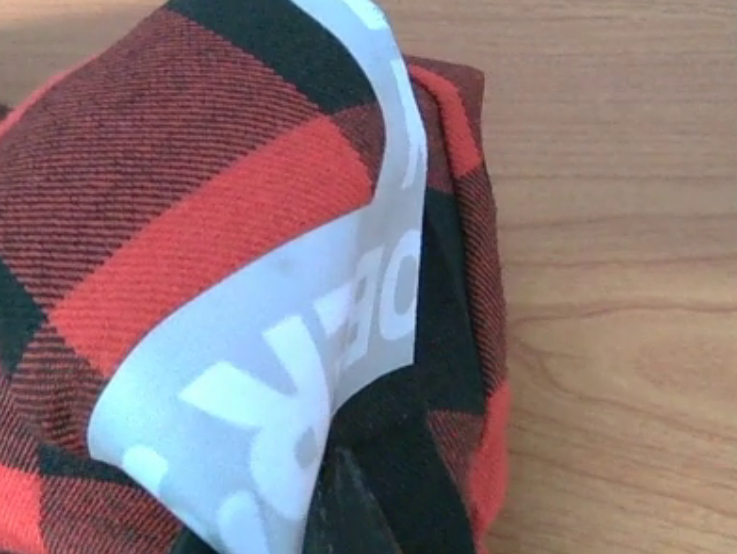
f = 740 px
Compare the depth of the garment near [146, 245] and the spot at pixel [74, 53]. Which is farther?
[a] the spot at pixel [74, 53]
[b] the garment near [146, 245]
a
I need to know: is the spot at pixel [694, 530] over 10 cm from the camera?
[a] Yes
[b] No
a
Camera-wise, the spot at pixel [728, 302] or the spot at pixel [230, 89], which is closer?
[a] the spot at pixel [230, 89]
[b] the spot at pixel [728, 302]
a
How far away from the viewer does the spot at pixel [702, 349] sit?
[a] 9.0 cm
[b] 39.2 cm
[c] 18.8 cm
c
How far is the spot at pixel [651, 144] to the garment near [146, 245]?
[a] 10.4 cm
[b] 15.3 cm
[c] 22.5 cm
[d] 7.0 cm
b
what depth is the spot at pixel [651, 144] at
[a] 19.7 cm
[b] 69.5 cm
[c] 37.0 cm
a
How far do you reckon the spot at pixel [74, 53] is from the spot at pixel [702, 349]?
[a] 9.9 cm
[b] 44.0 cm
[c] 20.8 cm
c
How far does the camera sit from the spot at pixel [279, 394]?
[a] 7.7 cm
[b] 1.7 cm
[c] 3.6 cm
a
